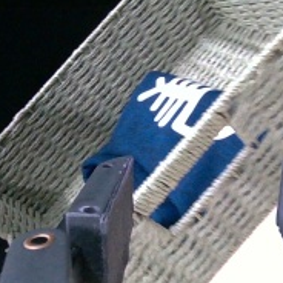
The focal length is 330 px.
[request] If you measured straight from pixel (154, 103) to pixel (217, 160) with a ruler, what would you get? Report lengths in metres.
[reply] ~0.123 metres
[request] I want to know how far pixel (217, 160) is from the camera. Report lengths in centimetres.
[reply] ~27.3 centimetres
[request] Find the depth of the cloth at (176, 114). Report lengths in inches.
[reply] ~12.9 inches
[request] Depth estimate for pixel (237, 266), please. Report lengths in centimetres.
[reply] ~26.4 centimetres
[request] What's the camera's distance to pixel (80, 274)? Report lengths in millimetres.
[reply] ~73 millimetres
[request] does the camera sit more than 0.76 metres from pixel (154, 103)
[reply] no
